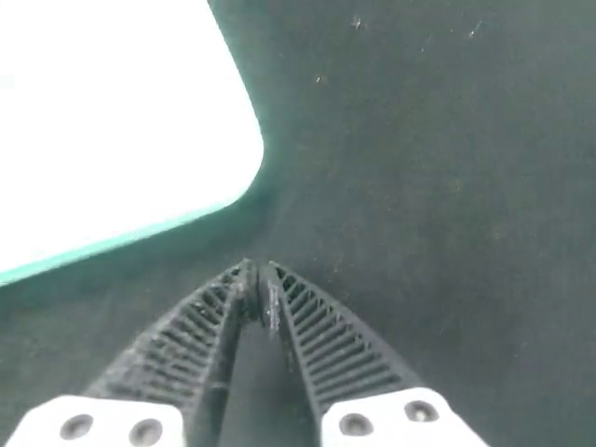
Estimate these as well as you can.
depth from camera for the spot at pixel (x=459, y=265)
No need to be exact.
roughly 19 centimetres
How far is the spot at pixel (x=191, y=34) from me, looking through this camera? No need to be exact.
roughly 20 centimetres
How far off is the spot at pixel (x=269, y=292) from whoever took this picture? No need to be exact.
roughly 12 centimetres
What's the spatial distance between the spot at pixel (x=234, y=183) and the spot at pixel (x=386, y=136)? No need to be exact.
roughly 8 centimetres
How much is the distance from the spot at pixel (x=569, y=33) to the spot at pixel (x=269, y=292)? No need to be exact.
roughly 26 centimetres
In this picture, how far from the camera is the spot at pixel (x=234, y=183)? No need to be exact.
roughly 18 centimetres
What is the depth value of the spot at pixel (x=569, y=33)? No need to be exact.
roughly 25 centimetres
